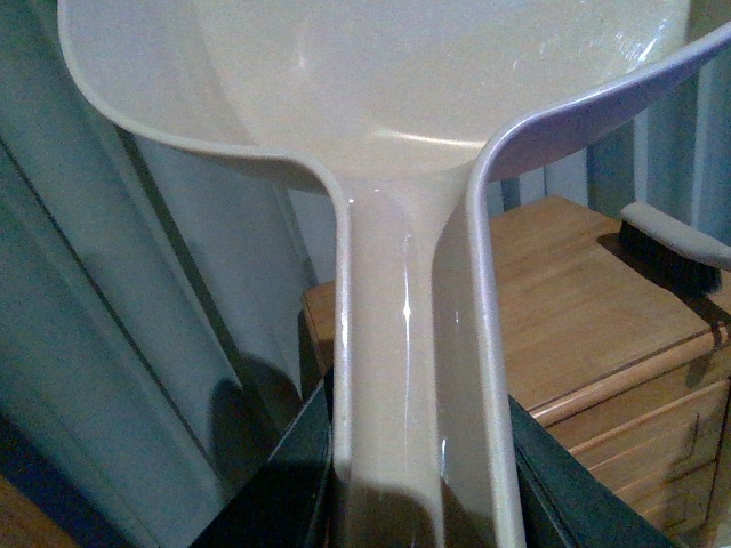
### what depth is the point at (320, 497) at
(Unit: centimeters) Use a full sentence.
From the lens, the point at (320, 497) is about 6.5 cm away.

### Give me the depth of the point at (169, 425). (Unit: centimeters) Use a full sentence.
The z-distance from the camera to the point at (169, 425) is 78.6 cm.

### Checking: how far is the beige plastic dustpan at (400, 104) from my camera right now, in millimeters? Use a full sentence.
The range from the camera to the beige plastic dustpan at (400, 104) is 174 mm.

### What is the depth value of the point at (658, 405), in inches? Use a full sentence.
Measured from the camera, the point at (658, 405) is 19.2 in away.

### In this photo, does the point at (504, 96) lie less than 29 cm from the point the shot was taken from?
yes

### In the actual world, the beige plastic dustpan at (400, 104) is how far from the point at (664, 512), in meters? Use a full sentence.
Measured in 3D, the distance from the beige plastic dustpan at (400, 104) to the point at (664, 512) is 0.686 m.

